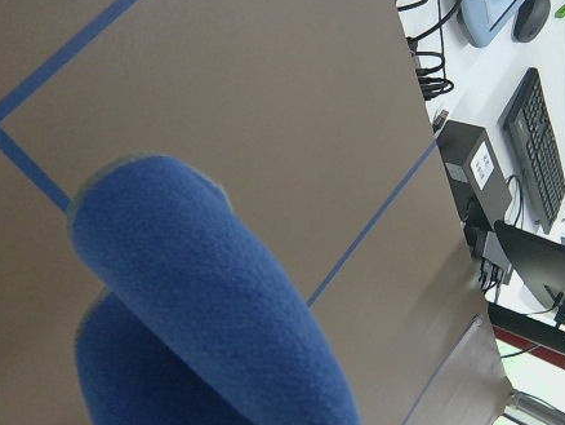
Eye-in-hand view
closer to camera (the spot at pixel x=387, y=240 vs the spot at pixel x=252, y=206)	the spot at pixel x=252, y=206
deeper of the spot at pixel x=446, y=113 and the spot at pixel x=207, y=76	the spot at pixel x=446, y=113
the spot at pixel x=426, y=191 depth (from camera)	0.812 m
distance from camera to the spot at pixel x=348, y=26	0.604 m
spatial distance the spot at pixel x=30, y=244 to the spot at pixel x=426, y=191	0.534 m
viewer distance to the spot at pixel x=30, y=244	0.435 m
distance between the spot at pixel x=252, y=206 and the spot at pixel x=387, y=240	0.260 m
